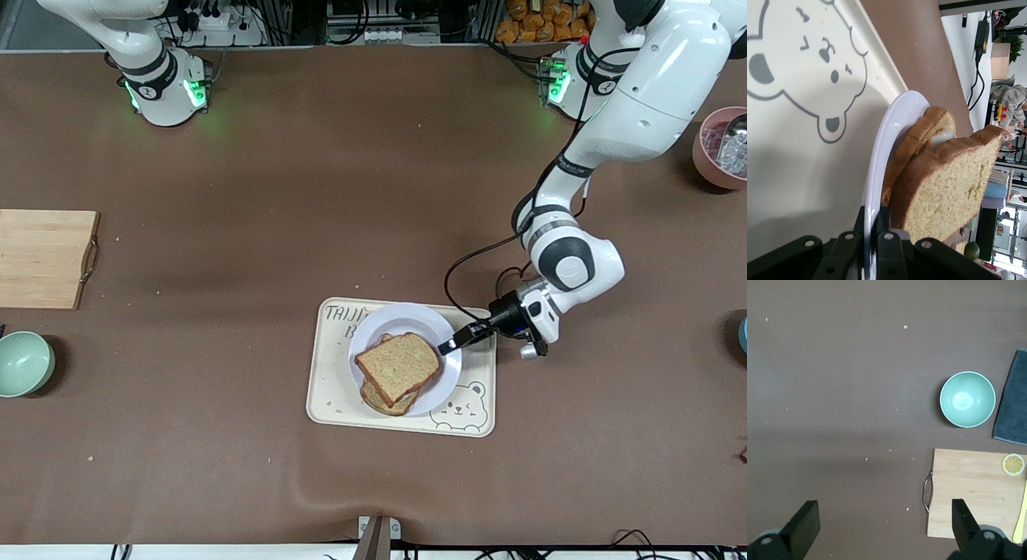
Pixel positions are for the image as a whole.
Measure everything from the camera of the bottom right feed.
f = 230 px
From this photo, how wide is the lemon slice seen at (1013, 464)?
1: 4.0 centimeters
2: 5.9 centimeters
2
